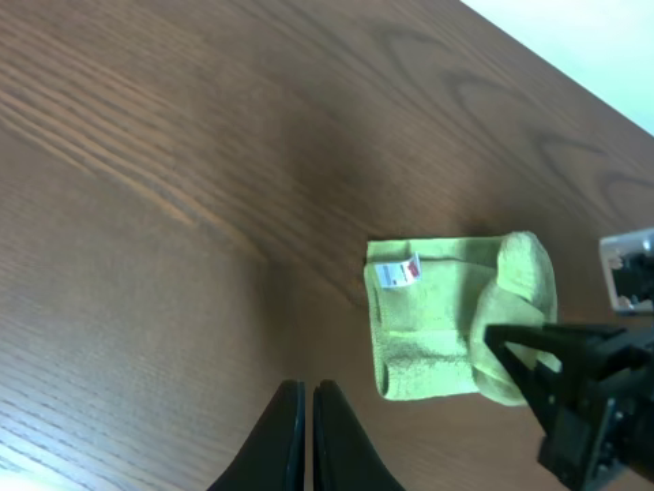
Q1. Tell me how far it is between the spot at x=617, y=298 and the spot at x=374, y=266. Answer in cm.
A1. 17.3 centimetres

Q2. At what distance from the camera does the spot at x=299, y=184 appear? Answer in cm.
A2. 35.9 centimetres

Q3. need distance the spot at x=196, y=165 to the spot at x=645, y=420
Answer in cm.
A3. 31.2 centimetres

